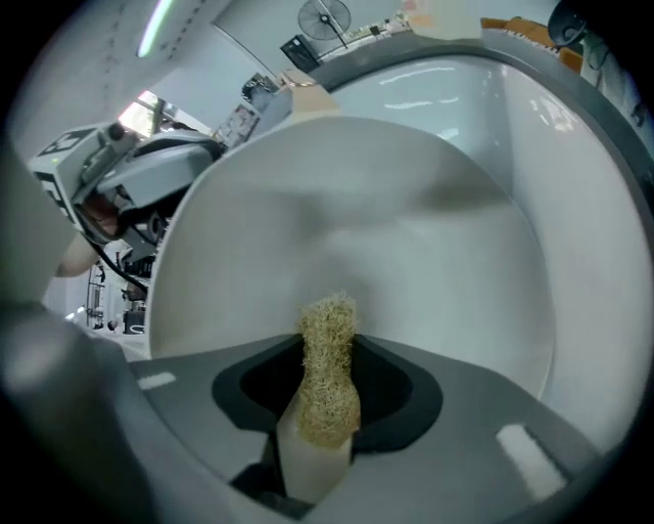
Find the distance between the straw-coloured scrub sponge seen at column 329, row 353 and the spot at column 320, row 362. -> 9 mm
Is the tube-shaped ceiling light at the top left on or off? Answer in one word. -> On
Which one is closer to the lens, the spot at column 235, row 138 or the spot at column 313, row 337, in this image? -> The spot at column 313, row 337
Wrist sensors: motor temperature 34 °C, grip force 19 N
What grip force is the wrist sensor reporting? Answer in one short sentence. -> The grip force is 19 N.
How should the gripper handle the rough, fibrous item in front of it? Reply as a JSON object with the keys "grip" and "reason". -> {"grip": "gentle but secure", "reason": "its fibres can compress or snag"}
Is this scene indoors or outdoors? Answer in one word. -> Indoors
